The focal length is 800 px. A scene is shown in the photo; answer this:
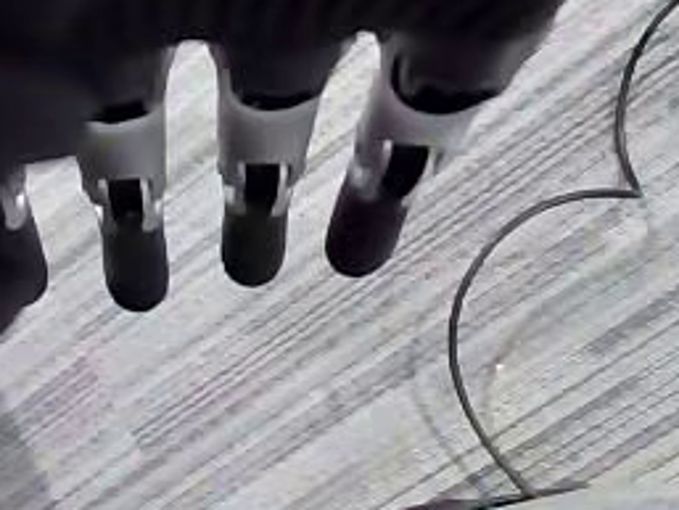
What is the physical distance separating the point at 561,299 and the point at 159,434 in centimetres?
33.0

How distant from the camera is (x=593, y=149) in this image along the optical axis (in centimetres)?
69.9

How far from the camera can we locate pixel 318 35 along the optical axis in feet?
0.30

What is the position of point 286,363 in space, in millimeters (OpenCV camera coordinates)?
(-42, 86, 662)

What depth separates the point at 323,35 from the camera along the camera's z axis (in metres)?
0.09

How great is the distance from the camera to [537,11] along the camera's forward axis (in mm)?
100

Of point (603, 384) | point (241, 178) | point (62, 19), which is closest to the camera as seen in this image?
point (62, 19)

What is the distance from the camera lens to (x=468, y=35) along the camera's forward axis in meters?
0.10

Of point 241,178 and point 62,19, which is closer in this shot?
point 62,19

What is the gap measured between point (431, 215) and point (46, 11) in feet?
2.11

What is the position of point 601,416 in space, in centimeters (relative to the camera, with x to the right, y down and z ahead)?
(18.8, 12.0, 62.9)

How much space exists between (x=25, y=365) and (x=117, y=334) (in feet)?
0.32

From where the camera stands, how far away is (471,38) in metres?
0.10

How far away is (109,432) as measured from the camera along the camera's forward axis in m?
0.66

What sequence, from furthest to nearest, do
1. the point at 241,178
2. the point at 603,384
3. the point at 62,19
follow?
the point at 603,384
the point at 241,178
the point at 62,19

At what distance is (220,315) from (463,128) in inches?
22.03

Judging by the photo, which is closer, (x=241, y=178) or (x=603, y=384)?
(x=241, y=178)

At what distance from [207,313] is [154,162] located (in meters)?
0.57

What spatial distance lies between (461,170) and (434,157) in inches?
22.01

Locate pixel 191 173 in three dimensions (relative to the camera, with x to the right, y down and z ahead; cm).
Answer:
(-13.2, -7.4, 73.6)

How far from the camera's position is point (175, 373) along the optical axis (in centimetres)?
67.2

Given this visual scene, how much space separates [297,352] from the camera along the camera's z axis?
2.181 ft
